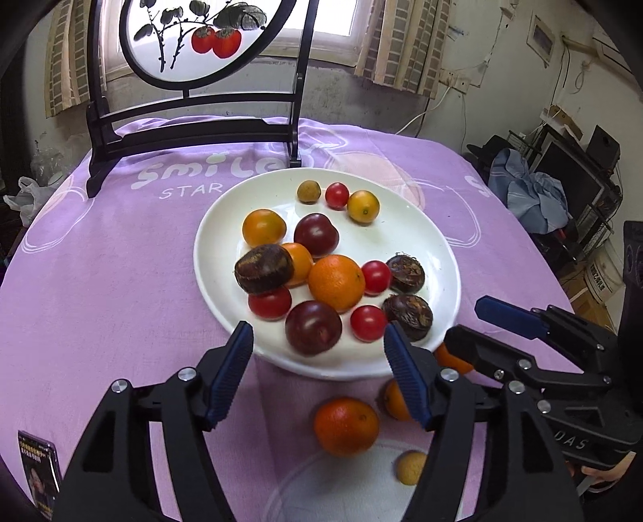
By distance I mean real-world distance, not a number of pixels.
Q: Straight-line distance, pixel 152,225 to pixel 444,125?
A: ~124.9 centimetres
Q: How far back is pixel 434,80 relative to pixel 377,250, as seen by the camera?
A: ~39.4 centimetres
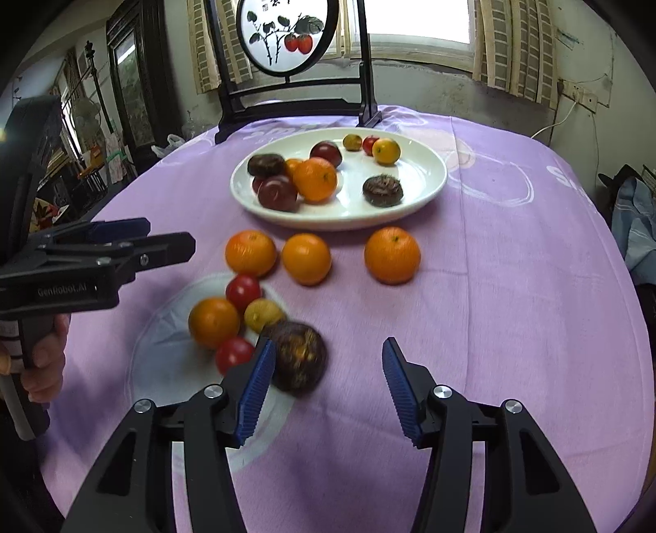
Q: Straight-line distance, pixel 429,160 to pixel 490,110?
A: ~85.0 centimetres
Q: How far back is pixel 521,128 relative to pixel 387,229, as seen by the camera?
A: ~47.7 centimetres
